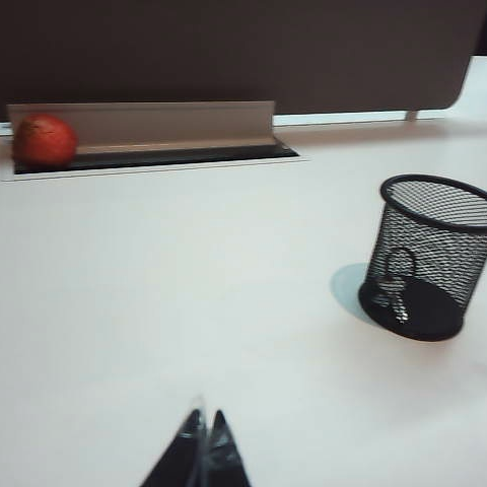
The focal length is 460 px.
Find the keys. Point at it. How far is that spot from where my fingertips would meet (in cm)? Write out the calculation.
Where the fingertips would meet: at (205, 429), depth ≈ 9.5 cm
Keys: at (395, 290), depth ≈ 34.3 cm
Ahead = object depth - fingertip depth = 34.3 - 9.5 = 24.8 cm
Right of the fingertips ≈ 11.7 cm
Down from the fingertips ≈ -0.4 cm
Straight-line distance = √(ahead² + right² + down²) = √(24.8² + 11.7² + (-0.4)²) = 27.4 cm
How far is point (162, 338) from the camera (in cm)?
32.3
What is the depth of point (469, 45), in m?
0.838
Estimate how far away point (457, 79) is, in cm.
87.3
